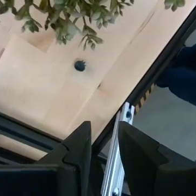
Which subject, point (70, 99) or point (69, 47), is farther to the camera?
point (70, 99)

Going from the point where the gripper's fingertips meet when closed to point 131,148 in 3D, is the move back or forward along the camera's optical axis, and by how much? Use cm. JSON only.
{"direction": "back", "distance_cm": 2.9}

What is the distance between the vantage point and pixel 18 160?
265 mm

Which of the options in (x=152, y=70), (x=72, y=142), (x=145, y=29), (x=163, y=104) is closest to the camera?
(x=72, y=142)

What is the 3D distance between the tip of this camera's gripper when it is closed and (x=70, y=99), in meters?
0.16

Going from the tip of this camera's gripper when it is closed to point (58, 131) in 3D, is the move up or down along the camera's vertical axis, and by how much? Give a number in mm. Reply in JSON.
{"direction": "down", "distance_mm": 33}

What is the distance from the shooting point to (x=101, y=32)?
0.24 metres

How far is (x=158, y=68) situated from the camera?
0.28 m

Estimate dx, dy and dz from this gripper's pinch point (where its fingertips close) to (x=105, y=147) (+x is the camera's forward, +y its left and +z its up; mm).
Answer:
(195, -6, -65)

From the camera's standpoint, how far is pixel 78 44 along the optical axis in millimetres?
239

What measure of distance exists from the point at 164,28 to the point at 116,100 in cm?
12.9

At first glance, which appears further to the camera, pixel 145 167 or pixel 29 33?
pixel 29 33

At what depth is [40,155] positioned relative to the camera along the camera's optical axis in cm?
28.5

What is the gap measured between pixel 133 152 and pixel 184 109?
4.255 ft

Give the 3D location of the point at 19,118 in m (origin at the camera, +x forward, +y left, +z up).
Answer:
(0.258, 0.118, -0.031)

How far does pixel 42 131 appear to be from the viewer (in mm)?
273

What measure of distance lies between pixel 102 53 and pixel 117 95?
0.230ft

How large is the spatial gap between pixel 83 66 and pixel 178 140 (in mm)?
1300

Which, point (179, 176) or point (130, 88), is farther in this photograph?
point (130, 88)

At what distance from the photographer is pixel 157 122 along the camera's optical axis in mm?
1228

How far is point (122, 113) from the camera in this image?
0.925ft

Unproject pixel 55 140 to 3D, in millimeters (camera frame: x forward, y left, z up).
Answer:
(280, 68, -68)

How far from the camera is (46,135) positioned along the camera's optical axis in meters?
0.27

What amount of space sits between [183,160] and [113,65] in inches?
8.37

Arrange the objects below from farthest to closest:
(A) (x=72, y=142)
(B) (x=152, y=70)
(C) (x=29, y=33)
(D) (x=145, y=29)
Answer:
(B) (x=152, y=70)
(D) (x=145, y=29)
(C) (x=29, y=33)
(A) (x=72, y=142)

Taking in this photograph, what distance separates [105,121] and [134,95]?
64 millimetres

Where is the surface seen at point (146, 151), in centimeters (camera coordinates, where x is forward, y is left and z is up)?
(6.9, -1.9, -2.1)
